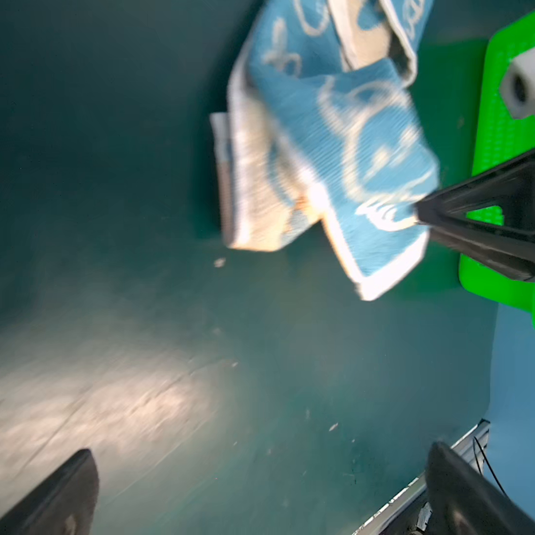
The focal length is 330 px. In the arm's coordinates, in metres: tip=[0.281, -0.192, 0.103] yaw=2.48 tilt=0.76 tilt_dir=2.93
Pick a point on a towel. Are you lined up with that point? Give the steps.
Towel: pixel (325, 155)
Spot straight below the gripper: (135, 338)
Error right in the image ≈ 0.083 m
Error up in the image ≈ 0.084 m
Image right, in the arm's axes = (cos(yaw), sin(yaw)) = (cos(2.48), sin(2.48)) = (-0.789, 0.614)
Image up, in the arm's axes = (-sin(yaw), cos(yaw)) = (-0.614, -0.789)
Move = error right · image right + error up · image up = 0.083 · (-0.789, 0.614) + 0.084 · (-0.614, -0.789) = (-0.117, -0.015) m
New position = tip + move = (0.281, -0.192) + (-0.117, -0.015) = (0.164, -0.207) m
Distance to move = √((-0.117)² + (-0.015)²) = 0.118 m
Lined up (within 0.02 m)? 0.118 ≥ 0.02, so no
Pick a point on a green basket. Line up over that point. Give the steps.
Green basket: pixel (507, 137)
Spot straight below the gripper: (135, 338)
Error right in the image ≈ 0.413 m
Error up in the image ≈ 0.126 m
Image right, in the arm's axes = (cos(yaw), sin(yaw)) = (cos(2.48), sin(2.48)) = (-0.789, 0.614)
Image up, in the arm's axes = (-sin(yaw), cos(yaw)) = (-0.614, -0.789)
Move = error right · image right + error up · image up = 0.413 · (-0.789, 0.614) + 0.126 · (-0.614, -0.789) = (-0.403, 0.154) m
New position = tip + move = (0.281, -0.192) + (-0.403, 0.154) = (-0.122, -0.038) m
Distance to move = √((-0.403)² + 0.154²) = 0.431 m
Lined up before moving (within 0.02 m)? 0.431 ≥ 0.02, so no
